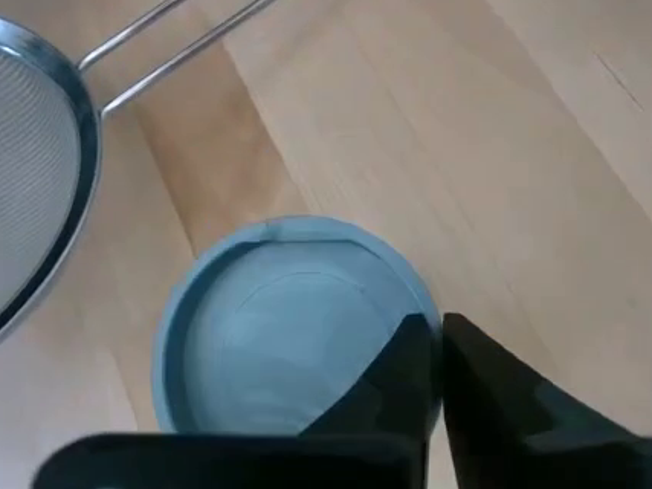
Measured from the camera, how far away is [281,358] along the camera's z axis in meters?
0.116

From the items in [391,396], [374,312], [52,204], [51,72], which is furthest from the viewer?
[51,72]

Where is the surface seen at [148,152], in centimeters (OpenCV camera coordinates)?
(-7.1, -3.7, 21.0)

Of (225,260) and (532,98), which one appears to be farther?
(532,98)

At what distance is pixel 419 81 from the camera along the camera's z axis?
172 mm

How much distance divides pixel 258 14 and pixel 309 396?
15.7 centimetres

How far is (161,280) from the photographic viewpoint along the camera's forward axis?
0.644 feet

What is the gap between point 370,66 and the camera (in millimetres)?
180

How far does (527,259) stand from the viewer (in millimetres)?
147

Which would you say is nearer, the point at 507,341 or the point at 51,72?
the point at 507,341

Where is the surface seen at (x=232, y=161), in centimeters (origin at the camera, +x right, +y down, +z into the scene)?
(-3.5, -3.2, 19.4)

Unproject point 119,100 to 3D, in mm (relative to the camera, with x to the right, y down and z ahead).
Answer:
(-84, -59, 215)

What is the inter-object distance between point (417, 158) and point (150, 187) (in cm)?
10.8

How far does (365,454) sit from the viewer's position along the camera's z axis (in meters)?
0.035

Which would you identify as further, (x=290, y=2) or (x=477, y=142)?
(x=290, y=2)

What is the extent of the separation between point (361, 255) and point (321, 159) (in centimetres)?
7.6

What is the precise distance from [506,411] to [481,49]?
14.0 centimetres

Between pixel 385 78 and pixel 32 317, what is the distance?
0.171 m

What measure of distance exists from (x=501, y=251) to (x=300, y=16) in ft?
0.397

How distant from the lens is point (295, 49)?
194 millimetres

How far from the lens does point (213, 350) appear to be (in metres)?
0.120

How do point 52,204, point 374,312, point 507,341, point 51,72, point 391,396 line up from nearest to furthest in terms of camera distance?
point 391,396, point 374,312, point 507,341, point 52,204, point 51,72

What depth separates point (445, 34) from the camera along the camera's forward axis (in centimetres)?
17.2
